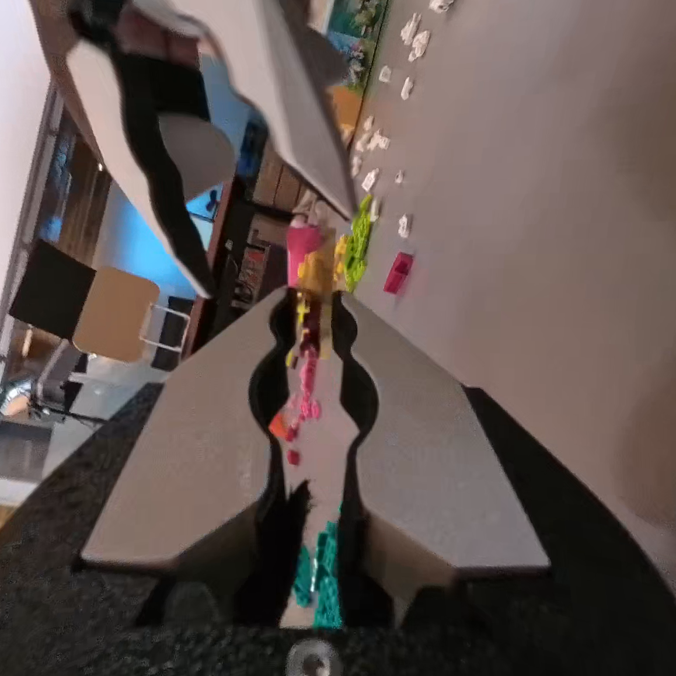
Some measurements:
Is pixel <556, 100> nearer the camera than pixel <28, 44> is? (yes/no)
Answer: Yes.
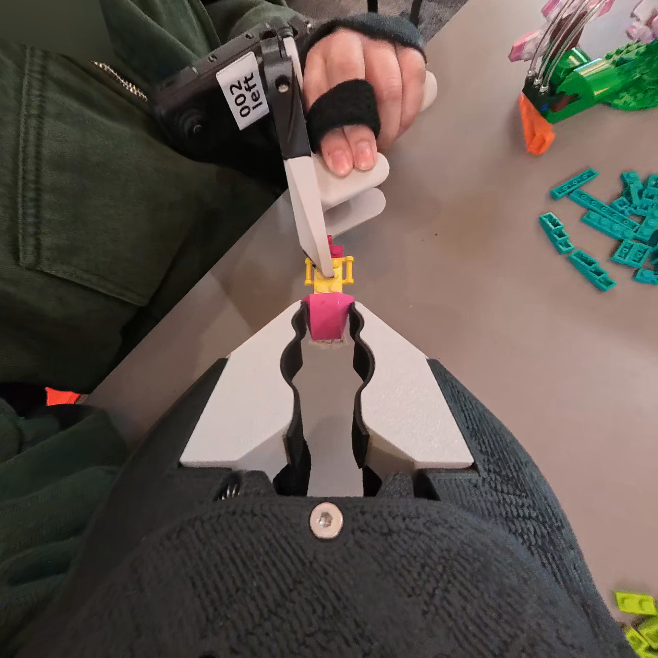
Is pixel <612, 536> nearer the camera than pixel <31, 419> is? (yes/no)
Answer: Yes.
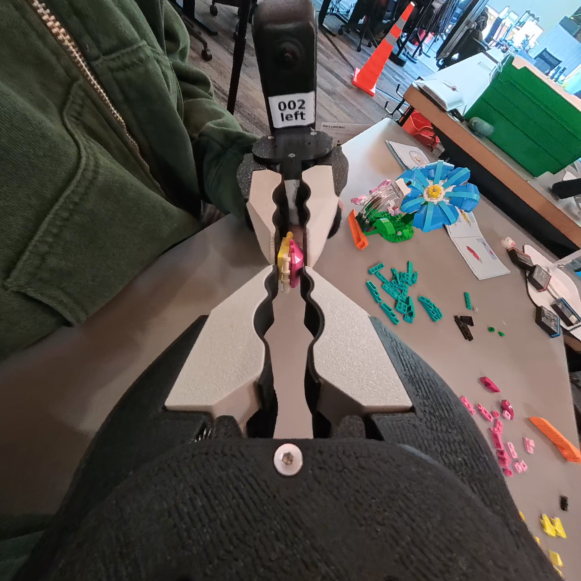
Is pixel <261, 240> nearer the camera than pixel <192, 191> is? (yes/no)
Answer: Yes.
